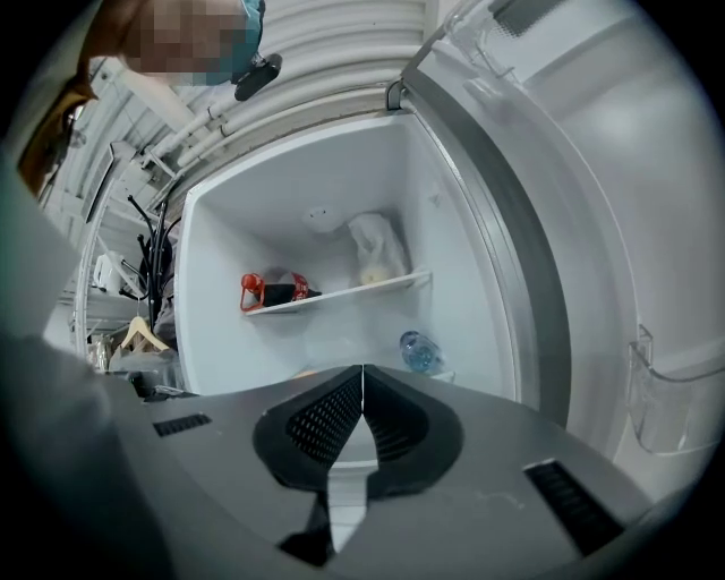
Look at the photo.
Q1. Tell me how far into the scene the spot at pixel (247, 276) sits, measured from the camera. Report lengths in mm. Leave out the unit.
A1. 292

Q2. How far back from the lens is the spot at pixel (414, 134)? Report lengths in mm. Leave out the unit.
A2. 209

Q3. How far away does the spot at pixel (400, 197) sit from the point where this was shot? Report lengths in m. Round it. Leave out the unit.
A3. 0.37

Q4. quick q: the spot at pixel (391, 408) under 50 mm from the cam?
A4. No.

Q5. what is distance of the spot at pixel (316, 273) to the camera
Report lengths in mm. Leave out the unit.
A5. 625

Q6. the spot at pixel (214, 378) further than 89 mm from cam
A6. Yes.

